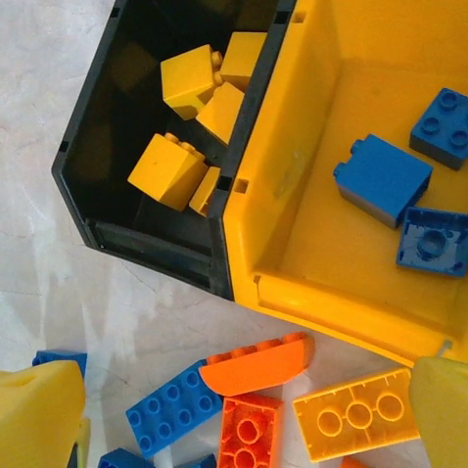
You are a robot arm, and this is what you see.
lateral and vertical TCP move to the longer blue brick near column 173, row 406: Left 1.7 inches / down 4.9 inches.
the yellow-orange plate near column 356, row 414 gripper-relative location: Right 2.3 inches / down 3.8 inches / forward 2.7 inches.
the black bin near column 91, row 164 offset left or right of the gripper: Left 3.8 inches.
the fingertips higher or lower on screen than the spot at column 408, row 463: Higher.
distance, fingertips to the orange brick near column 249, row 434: 5.7 inches.
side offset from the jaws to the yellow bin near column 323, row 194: Right 2.0 inches.
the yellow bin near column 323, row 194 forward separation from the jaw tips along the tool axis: 6.3 inches.
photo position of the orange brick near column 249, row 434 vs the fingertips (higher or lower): Lower.
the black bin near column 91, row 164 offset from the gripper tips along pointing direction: 6.7 inches.
